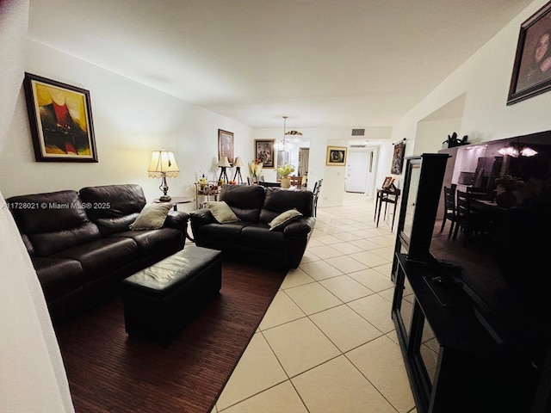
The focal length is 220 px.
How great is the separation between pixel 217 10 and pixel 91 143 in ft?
7.43

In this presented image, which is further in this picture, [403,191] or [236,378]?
[403,191]

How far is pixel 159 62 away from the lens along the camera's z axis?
2.60m

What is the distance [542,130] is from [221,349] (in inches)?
100

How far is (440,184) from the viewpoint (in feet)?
5.87

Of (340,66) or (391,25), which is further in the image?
(340,66)

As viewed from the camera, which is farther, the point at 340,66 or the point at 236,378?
the point at 340,66

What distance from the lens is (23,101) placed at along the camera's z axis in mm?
2166

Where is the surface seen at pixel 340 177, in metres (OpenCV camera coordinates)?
(2.05, -0.91, 6.89)

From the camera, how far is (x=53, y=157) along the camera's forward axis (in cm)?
241

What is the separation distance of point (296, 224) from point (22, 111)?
9.95ft

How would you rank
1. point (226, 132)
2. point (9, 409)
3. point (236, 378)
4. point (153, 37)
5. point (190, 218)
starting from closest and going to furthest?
point (9, 409) < point (236, 378) < point (153, 37) < point (190, 218) < point (226, 132)

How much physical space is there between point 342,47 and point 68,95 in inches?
119

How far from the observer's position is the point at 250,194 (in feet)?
11.4

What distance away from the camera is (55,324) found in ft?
5.60

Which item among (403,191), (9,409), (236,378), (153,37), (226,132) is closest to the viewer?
(9,409)

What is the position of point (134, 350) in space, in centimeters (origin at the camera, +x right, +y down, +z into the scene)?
(-99, 101, 154)

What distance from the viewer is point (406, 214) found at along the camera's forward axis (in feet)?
7.64

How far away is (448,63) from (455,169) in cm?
167

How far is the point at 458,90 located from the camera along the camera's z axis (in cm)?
245

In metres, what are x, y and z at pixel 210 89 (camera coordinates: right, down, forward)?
(-1.05, -1.88, 3.54)

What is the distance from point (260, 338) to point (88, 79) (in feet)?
11.5

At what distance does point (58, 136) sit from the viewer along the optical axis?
2.44 metres
